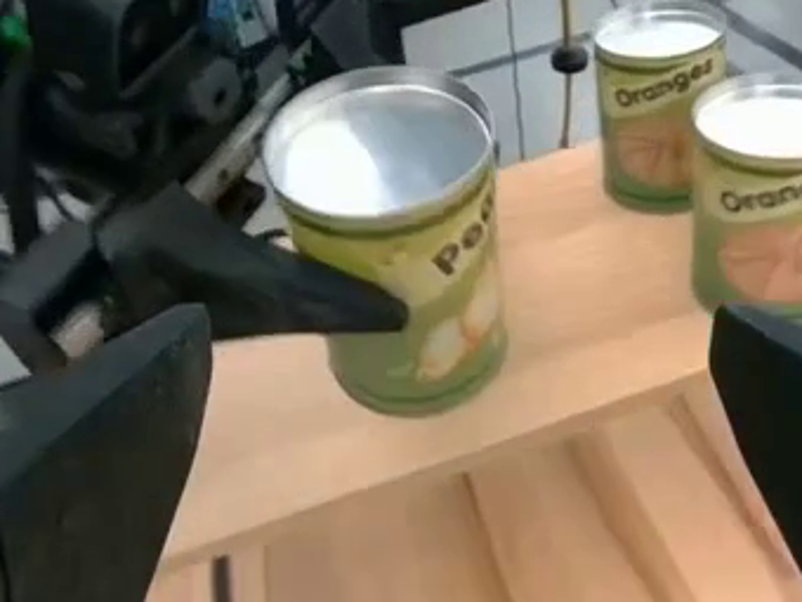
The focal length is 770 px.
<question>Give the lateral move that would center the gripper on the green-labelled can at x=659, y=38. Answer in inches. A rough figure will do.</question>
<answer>right by 5 inches</answer>
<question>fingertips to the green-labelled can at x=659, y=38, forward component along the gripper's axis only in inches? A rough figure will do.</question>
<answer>12 inches</answer>
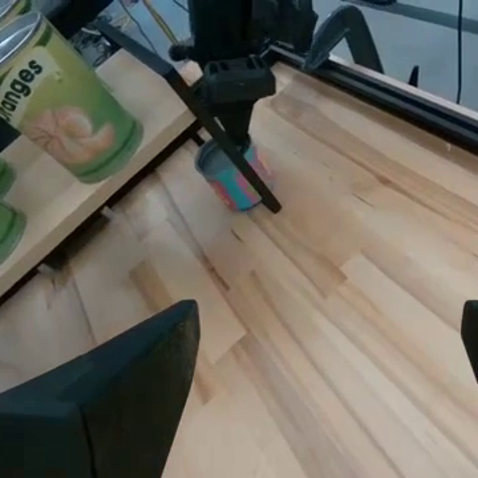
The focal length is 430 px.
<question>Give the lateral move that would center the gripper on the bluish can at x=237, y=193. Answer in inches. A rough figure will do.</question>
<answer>left by 3 inches</answer>
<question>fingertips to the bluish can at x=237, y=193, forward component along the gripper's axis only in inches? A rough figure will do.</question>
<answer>13 inches</answer>
